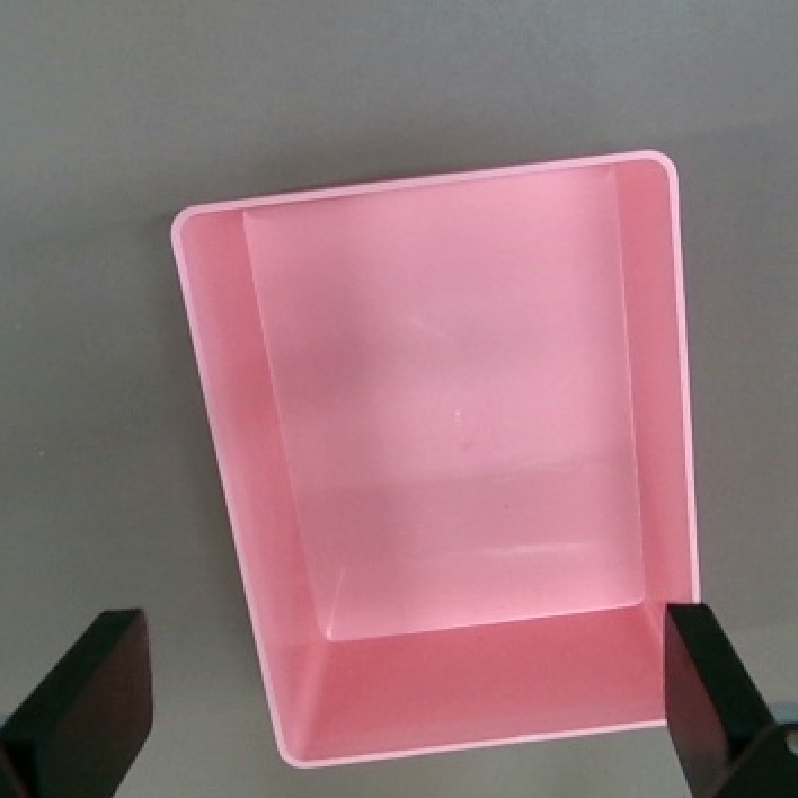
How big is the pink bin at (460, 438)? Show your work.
Real span ~ 32.4 cm
Opposite edges: (421, 178), (484, 745)
Span in the image = sqrt((484 - 421)**2 + (745 - 178)**2) = 570 px
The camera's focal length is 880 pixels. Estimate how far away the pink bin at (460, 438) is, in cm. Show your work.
Distance from the camera = focal length * real span / span in the image = 880 * 32.4 / 570 = 50.0 cm
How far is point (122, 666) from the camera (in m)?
0.14
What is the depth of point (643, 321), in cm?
48.8
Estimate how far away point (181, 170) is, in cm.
49.9
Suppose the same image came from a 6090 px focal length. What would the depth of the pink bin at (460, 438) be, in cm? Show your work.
Distance from the camera = focal length * real span / span in the image = 6090 * 32.4 / 570 = 346.2 cm
